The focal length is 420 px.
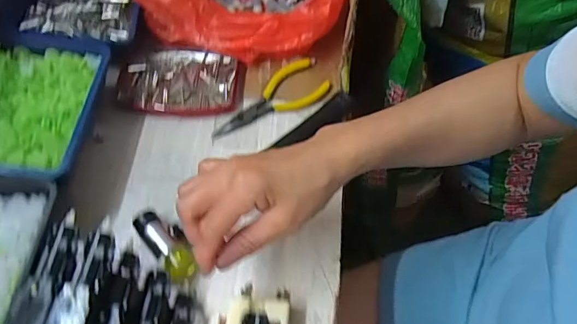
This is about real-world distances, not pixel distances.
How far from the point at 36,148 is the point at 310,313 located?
0.276m

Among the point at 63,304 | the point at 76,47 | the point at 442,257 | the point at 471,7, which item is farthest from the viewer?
the point at 471,7

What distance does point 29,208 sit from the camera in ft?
1.093

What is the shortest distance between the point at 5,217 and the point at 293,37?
0.298 metres

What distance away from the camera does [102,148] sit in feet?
1.333

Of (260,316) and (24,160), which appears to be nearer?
(260,316)

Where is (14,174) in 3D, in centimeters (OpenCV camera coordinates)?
(-21.6, 1.0, 33.3)

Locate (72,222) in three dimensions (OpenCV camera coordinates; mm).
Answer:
(-154, 43, 302)

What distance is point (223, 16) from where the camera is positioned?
42.0 cm

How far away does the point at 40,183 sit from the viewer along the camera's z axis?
0.336m

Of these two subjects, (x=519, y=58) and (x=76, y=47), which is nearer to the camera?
(x=519, y=58)

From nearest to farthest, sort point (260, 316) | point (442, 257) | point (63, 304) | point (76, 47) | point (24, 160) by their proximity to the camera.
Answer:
point (63, 304)
point (260, 316)
point (24, 160)
point (76, 47)
point (442, 257)

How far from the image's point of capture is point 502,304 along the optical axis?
1.179 feet

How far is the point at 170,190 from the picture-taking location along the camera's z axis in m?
0.389

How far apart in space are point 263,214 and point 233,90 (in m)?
0.202

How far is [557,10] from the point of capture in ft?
1.611

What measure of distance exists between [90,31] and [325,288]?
354mm

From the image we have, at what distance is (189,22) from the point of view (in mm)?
422

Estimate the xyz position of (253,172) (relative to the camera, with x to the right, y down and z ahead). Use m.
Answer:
(-0.022, 0.007, 0.266)

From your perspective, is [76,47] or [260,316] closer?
[260,316]

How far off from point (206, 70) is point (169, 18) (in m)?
0.063

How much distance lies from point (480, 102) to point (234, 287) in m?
0.245

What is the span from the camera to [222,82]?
0.440 meters
